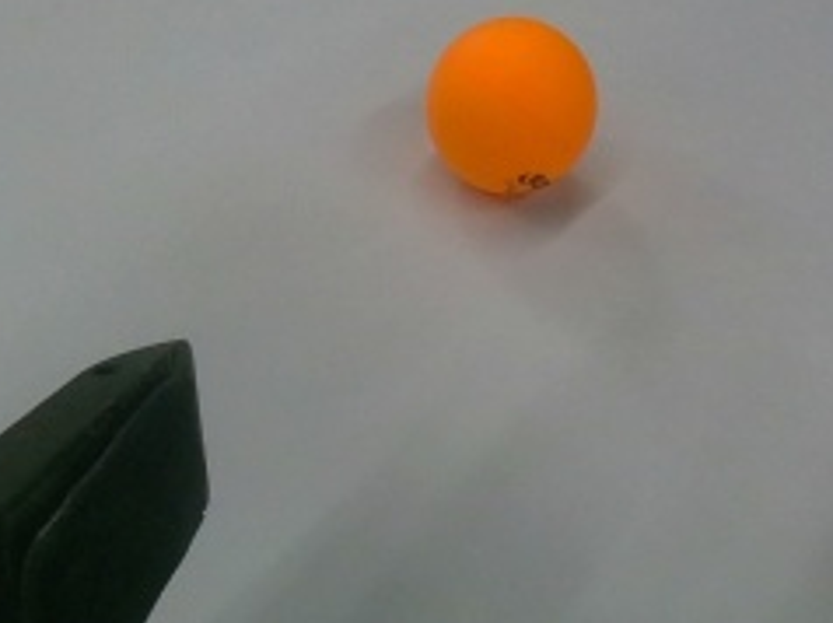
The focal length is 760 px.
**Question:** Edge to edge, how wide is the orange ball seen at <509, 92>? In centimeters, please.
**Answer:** 3.8 cm

